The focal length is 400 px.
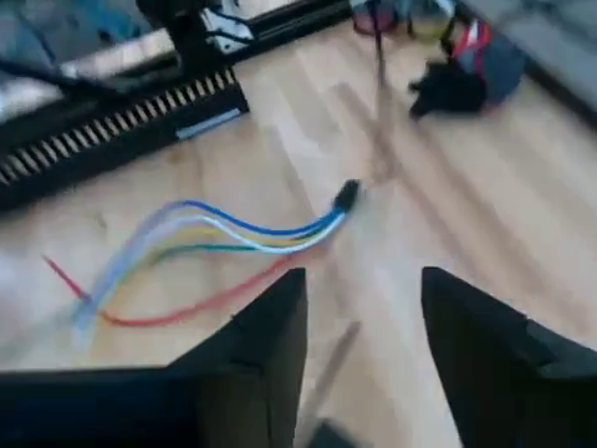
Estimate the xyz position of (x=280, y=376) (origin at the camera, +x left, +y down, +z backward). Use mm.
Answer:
(3, 27, -70)

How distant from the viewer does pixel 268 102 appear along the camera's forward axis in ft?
1.858

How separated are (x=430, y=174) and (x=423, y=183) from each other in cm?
1.4

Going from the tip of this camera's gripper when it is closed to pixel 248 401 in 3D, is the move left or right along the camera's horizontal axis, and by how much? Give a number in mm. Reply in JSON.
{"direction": "left", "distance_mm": 26}

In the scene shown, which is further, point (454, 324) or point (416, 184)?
point (416, 184)

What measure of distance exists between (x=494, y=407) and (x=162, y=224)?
1.504 feet

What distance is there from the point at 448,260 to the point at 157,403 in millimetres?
364

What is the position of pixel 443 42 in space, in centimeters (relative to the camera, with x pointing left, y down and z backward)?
(-16.7, -20.8, -44.4)

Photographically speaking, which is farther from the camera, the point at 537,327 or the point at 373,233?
the point at 373,233

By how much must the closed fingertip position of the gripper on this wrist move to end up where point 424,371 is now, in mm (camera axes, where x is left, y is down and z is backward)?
(-83, 102, -209)

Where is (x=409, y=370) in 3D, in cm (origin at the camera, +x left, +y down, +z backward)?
(-9.2, 12.0, -32.1)

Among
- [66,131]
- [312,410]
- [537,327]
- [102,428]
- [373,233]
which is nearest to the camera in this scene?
[102,428]

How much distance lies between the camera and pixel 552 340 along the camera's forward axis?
0.064 meters

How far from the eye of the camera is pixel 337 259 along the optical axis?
1.301 feet

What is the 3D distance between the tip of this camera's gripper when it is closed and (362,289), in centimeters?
27.0

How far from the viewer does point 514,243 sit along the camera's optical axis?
357 millimetres

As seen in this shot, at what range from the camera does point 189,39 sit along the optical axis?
0.590 metres

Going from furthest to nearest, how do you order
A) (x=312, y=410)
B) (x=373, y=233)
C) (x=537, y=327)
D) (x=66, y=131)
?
(x=66, y=131) > (x=373, y=233) > (x=312, y=410) > (x=537, y=327)

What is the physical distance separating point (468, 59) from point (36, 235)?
0.558 m

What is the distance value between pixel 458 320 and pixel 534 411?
0.025 meters

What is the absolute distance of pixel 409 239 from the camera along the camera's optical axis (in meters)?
0.388

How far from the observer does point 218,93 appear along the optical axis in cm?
54.3

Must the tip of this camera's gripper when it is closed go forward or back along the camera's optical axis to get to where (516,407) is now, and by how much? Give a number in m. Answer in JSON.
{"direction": "back", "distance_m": 0.048}

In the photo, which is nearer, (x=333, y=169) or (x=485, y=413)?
(x=485, y=413)

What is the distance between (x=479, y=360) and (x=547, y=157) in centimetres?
41.2

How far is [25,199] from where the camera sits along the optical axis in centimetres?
55.8

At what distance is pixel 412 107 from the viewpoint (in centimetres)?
45.3
